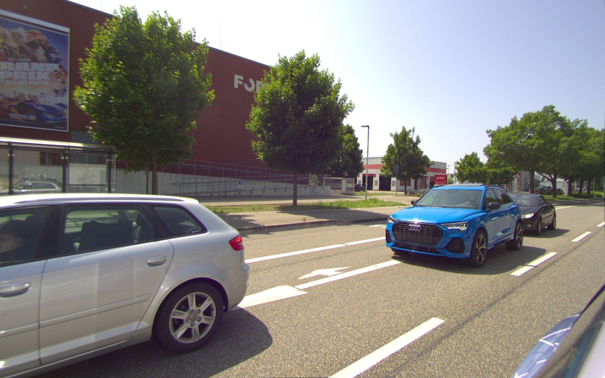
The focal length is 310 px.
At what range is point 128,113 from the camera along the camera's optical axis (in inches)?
423

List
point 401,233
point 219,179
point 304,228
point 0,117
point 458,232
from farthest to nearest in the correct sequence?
1. point 219,179
2. point 0,117
3. point 304,228
4. point 401,233
5. point 458,232

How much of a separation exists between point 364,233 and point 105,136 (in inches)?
419

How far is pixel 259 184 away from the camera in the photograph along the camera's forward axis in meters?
27.9

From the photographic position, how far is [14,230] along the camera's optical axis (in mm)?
2257

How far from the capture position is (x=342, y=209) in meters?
17.6

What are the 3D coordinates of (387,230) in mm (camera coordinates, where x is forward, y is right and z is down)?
(6927, 1978, 965)

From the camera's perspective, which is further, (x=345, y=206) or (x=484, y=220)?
(x=345, y=206)

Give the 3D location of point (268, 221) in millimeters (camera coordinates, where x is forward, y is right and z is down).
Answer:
(11430, -1080, 1274)

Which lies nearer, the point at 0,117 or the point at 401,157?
the point at 0,117

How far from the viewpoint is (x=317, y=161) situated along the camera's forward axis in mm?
16268

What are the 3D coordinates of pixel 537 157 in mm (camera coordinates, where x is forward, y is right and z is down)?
(37098, 28374, -3152)

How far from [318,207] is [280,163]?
3289mm

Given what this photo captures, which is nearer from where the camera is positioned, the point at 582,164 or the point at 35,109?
the point at 35,109

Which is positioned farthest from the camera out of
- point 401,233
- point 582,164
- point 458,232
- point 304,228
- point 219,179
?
point 582,164

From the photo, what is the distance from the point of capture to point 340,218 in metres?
13.4

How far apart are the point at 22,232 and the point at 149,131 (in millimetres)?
9830

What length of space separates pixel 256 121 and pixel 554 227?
1407 centimetres

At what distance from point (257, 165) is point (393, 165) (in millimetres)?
19042

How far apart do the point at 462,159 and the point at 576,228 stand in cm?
4807

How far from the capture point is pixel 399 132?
135 ft

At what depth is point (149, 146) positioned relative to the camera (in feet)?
37.6

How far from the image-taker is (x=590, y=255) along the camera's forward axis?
6963mm
